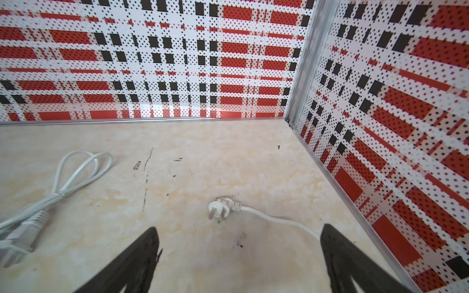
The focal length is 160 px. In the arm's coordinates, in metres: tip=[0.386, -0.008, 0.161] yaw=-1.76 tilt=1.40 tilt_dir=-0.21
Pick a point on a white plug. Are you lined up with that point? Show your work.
White plug: at (219, 209)
Spot straight below the gripper: below the image
Offset right in the image ≈ -0.013 m
Offset up in the image ≈ 0.095 m
Image right, in the arm's axes = (cos(yaw), sin(yaw)) = (cos(-1.76), sin(-1.76)) = (-0.188, -0.982)
Image up, in the arm's axes = (-sin(yaw), cos(yaw)) = (0.982, -0.188)
Move = offset right × image right + offset up × image up = -0.013 × (-0.188, -0.982) + 0.095 × (0.982, -0.188) = (0.096, -0.005) m
Goal = tip + move = (0.386, -0.008) + (0.096, -0.005) = (0.482, -0.013) m
Length of the move = √(0.096² + (-0.005)²) = 0.096 m
Lined up (within 0.02 m)? 0.096 ≥ 0.02, so no
